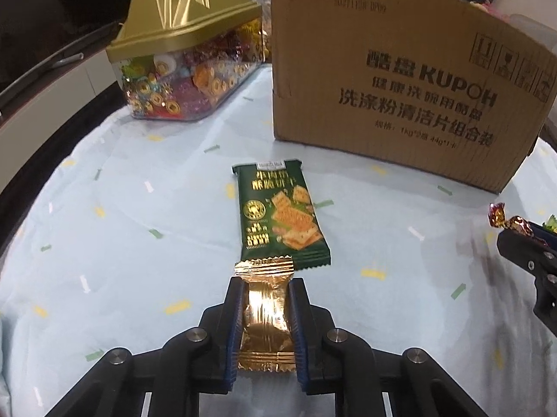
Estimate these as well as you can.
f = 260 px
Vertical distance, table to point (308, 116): 0.03 m
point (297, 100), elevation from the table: 0.04 m
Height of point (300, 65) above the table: 0.07 m
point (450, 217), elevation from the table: 0.00 m
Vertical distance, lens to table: 0.14 m
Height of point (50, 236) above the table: 0.00 m
